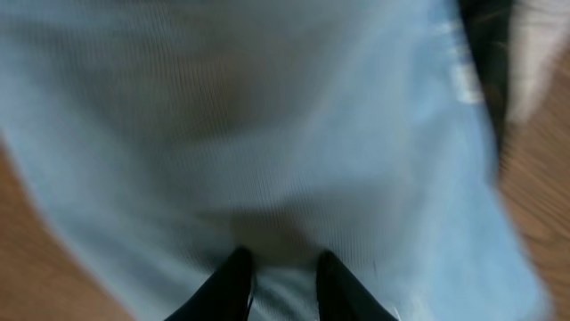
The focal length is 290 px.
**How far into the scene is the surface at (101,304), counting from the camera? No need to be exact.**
~22 centimetres.

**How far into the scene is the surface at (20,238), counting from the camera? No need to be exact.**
~21 centimetres.

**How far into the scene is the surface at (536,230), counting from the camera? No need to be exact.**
~21 centimetres.

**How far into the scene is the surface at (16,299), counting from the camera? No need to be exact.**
~22 centimetres.

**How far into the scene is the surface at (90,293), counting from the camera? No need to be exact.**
~22 centimetres.

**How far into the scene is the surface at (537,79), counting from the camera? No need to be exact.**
~19 centimetres.

